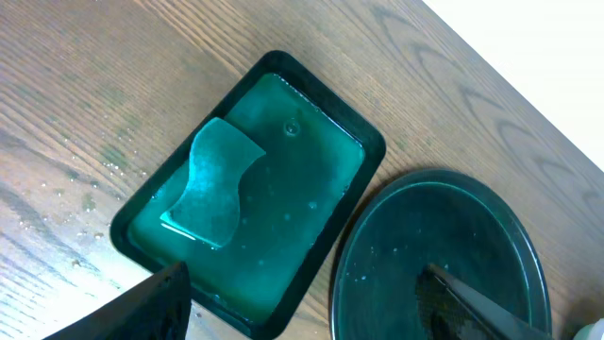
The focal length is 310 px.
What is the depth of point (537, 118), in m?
0.564
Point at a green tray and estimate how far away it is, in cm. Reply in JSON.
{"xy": [326, 144], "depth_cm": 39.1}
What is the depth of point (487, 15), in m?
0.485
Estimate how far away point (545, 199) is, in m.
0.525
